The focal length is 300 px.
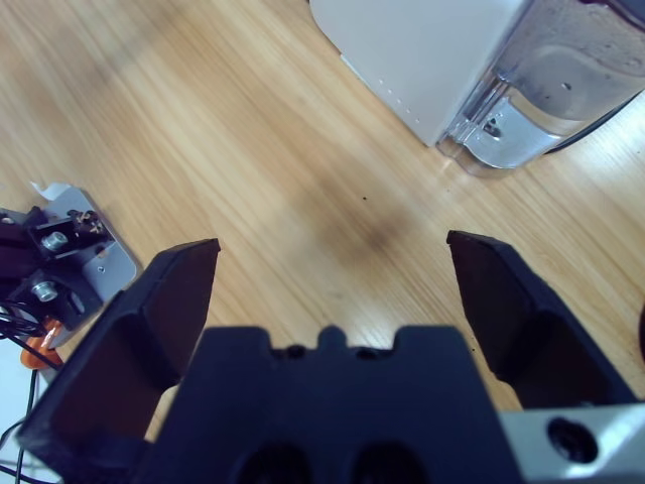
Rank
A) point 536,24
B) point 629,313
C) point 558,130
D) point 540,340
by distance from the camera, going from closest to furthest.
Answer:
point 540,340 < point 536,24 < point 558,130 < point 629,313

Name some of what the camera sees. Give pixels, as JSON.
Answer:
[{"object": "water tank", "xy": [550, 81]}]

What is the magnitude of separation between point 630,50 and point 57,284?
38.7cm

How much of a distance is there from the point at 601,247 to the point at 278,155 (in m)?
0.30

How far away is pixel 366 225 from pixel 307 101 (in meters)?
0.13

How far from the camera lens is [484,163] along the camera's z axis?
0.25 metres

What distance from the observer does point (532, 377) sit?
0.255 feet

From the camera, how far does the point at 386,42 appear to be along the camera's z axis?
22.2 centimetres

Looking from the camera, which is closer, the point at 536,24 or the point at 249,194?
the point at 536,24

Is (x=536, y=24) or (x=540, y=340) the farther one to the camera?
(x=536, y=24)

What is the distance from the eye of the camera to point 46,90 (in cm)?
29.6

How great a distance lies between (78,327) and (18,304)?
0.155 feet

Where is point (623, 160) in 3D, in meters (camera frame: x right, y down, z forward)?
(0.269, -0.088, 0.268)

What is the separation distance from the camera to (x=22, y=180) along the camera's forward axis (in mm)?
286

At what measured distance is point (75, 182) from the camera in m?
0.28

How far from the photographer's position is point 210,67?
0.958ft

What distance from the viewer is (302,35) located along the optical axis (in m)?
0.29

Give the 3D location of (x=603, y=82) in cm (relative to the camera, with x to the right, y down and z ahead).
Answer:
(12.9, -8.3, 13.7)
